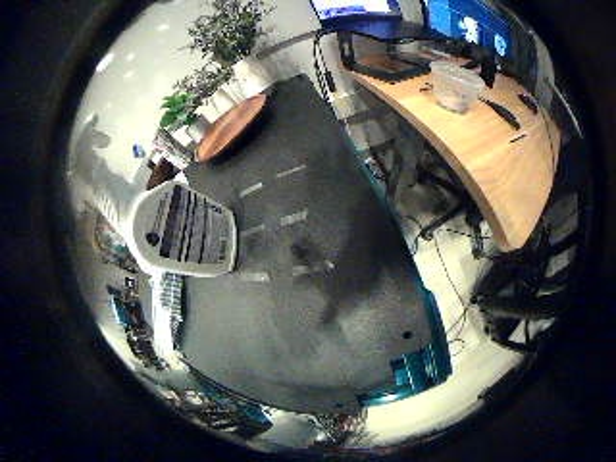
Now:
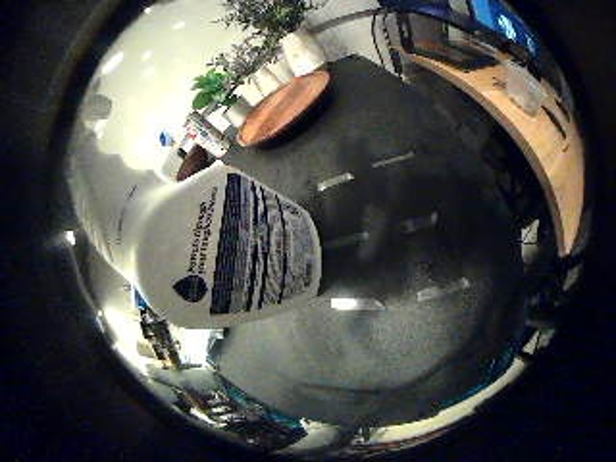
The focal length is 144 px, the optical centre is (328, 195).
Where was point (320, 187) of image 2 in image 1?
[243, 193]
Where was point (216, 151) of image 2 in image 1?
[179, 164]
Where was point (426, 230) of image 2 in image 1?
[300, 222]
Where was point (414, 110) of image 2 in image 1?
[321, 128]
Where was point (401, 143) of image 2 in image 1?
[300, 157]
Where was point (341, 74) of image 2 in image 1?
[282, 95]
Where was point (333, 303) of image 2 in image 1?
[243, 276]
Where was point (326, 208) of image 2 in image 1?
[244, 208]
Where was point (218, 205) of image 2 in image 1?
[166, 206]
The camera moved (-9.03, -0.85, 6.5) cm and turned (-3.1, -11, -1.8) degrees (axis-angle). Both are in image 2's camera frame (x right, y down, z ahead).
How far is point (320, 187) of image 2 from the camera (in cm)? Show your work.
Same point in image 1: (243, 193)
Lens distortion: too large to triangulate
Estimated depth: about 18.4 cm
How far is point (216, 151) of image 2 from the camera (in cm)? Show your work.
Same point in image 1: (179, 164)
Lens distortion: too large to triangulate
Estimated depth: about 39.4 cm
